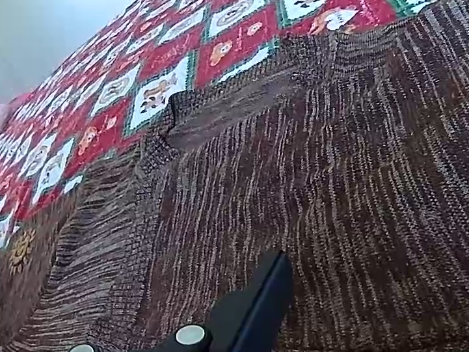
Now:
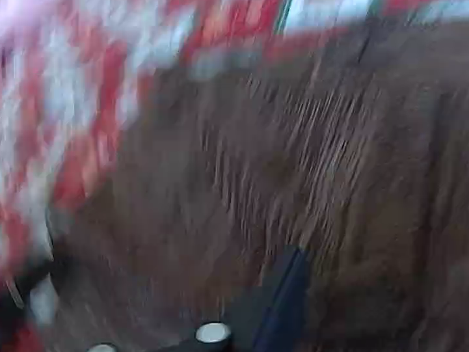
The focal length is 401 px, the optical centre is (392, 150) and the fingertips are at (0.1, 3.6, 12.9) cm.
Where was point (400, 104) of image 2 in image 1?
[178, 164]
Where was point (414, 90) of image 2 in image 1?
[191, 148]
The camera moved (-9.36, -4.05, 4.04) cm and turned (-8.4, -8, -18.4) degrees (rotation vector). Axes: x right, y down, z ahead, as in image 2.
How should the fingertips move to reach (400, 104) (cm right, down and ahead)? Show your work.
Match in image 1: (178, 164)
Lens distortion: too large to triangulate
Estimated depth ≈ 19.6 cm
Right of the camera = (x − centre x) × depth ÷ focal length = (400 − 392) × 19.6 ÷ 401 = 0.4 cm
Down from the camera = (y − centre y) × depth ÷ focal length = (104 − 150) × 19.6 ÷ 401 = -2.2 cm
Offset = (right, down, depth) − fingertips = (0.4, -2.2, 19.6) − (0.1, 3.6, 12.9) = (0.3, -5.8, 6.7) cm
Between the fingers? no
